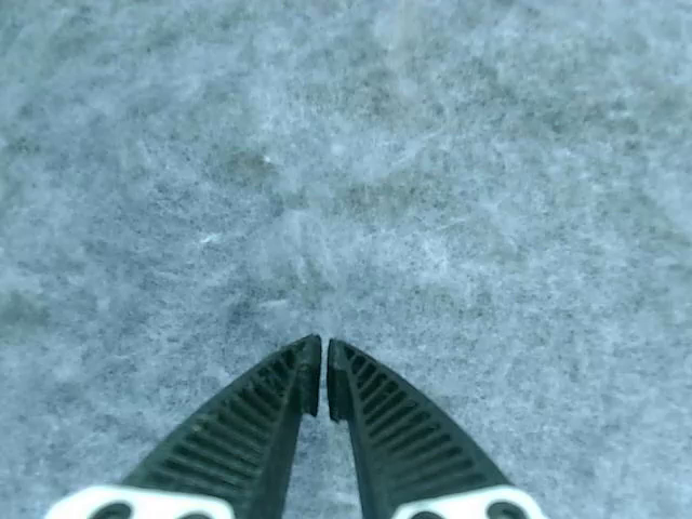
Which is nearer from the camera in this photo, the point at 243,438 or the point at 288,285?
the point at 243,438

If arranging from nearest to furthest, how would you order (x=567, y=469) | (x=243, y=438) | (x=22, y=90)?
(x=243, y=438)
(x=567, y=469)
(x=22, y=90)

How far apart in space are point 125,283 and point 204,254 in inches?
0.96

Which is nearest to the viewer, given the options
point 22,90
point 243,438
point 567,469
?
point 243,438

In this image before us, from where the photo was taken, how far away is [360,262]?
138 millimetres

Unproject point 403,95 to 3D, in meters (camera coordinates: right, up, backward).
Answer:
(0.014, 0.049, -0.144)

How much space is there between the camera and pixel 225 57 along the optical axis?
0.150m

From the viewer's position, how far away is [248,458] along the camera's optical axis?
0.086m

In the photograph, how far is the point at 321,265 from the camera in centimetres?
13.9

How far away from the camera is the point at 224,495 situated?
0.078 metres

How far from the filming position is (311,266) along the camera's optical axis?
13.9 cm

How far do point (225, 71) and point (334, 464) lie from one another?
4.66 inches

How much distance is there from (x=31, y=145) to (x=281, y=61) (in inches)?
3.18

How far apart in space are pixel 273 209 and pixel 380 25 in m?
0.065

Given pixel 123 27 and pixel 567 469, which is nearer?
pixel 567 469

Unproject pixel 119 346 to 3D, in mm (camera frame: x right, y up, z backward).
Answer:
(-68, -25, -140)

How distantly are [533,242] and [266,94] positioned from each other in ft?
0.294

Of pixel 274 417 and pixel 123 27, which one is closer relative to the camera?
pixel 274 417

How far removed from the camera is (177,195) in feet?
0.475

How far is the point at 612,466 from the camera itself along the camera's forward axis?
12.7 centimetres

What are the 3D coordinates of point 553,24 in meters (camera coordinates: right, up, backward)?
(0.058, 0.070, -0.145)

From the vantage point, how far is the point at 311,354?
11.8 cm

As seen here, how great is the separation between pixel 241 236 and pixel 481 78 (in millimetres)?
84
